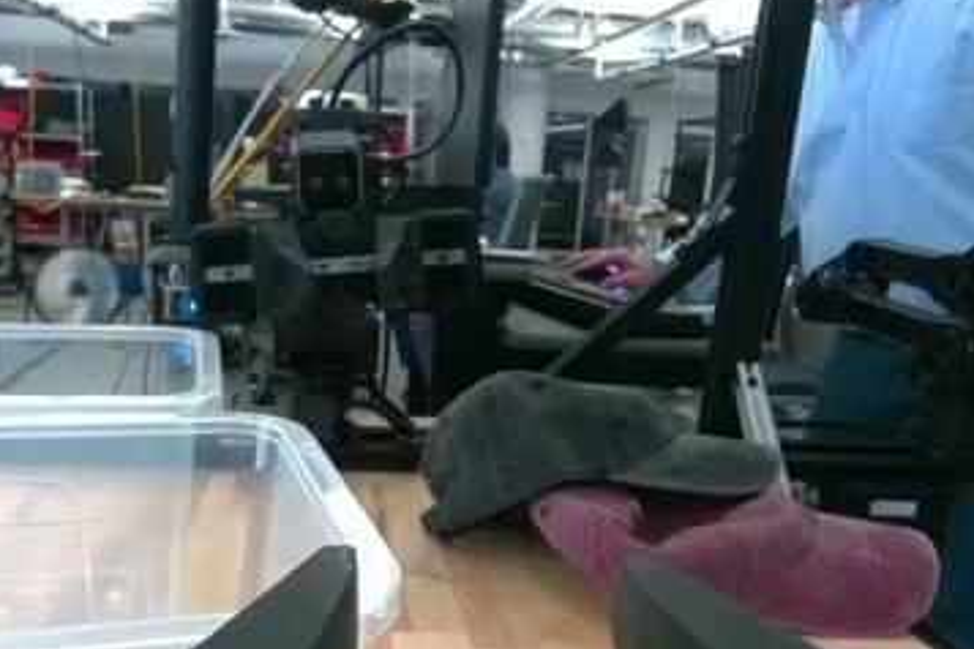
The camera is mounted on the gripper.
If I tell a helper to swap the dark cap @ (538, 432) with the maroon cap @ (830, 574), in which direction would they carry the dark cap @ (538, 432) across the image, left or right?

Right

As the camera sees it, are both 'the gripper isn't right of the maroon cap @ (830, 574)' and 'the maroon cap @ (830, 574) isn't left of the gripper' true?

Yes

